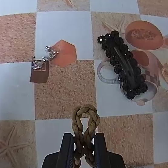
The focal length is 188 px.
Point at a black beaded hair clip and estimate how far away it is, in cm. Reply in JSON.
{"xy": [123, 65], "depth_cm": 20.7}
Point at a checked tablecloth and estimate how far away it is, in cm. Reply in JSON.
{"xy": [64, 32], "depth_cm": 21.5}
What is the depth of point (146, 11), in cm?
23.3
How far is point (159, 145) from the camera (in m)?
0.207
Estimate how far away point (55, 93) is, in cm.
20.3
